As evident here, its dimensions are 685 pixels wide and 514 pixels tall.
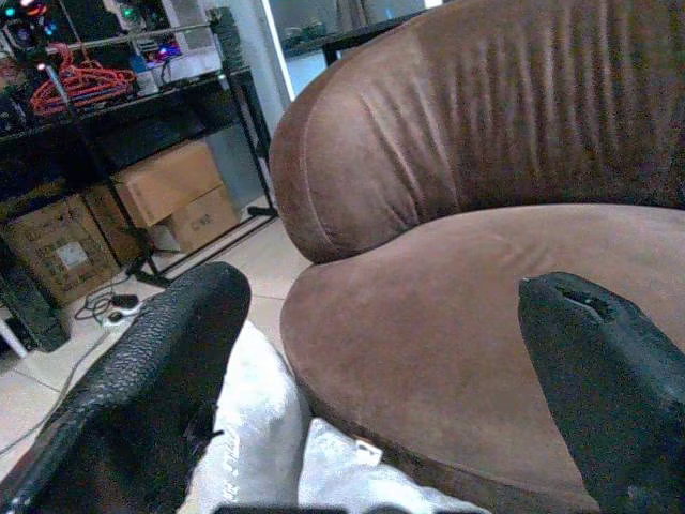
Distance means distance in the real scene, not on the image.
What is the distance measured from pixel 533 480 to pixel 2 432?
142.1 centimetres

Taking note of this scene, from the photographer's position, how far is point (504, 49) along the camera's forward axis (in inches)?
28.61

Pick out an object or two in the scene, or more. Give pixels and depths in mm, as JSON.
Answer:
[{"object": "grey pillow", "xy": [257, 450], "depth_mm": 504}]

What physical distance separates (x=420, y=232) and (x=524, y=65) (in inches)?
12.70

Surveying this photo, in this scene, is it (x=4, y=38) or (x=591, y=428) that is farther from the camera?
(x=4, y=38)

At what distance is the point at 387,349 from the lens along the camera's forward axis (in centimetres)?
49.3

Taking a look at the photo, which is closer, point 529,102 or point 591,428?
point 591,428

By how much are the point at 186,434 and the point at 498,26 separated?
32.87 inches

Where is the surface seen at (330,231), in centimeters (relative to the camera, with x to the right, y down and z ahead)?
(-2.9, -4.3, 72.5)

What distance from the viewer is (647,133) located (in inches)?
25.18

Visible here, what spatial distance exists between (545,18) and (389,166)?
0.342 metres

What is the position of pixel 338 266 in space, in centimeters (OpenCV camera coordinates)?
(-1.5, 1.4, 72.7)

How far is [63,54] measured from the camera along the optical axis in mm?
1426

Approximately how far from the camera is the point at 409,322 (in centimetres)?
51.2

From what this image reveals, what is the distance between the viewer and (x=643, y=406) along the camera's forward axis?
0.202 feet

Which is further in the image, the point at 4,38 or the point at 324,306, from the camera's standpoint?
the point at 4,38

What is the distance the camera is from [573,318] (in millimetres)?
78

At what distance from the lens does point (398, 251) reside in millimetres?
705
